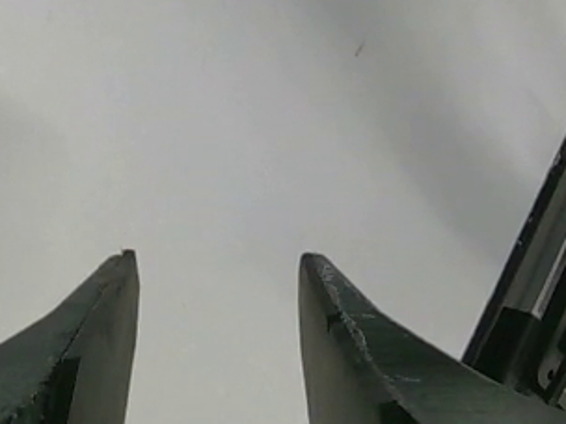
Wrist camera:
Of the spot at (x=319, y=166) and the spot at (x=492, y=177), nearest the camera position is the spot at (x=319, y=166).
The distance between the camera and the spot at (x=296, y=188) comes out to 30.9 centimetres.
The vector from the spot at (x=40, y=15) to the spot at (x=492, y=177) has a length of 25.9 centimetres.
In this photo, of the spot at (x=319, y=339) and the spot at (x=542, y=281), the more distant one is the spot at (x=542, y=281).
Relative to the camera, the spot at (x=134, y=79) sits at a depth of 25.3 centimetres.
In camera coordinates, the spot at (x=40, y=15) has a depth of 22.8 centimetres.
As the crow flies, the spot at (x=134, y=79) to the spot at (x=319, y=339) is 15.5 centimetres.
